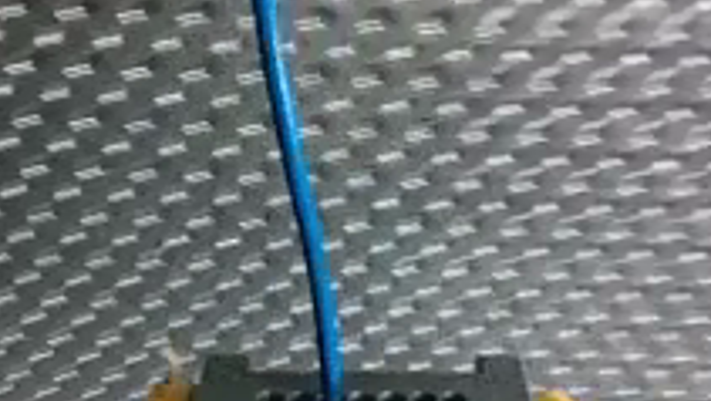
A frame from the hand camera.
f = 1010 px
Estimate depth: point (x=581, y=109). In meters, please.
around 0.363 m

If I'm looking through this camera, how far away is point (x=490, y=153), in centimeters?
around 37.2 cm

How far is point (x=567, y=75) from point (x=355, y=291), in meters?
around 0.119 m

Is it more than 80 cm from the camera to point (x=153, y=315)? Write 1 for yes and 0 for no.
0

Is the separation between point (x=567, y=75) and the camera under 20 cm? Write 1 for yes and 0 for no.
0

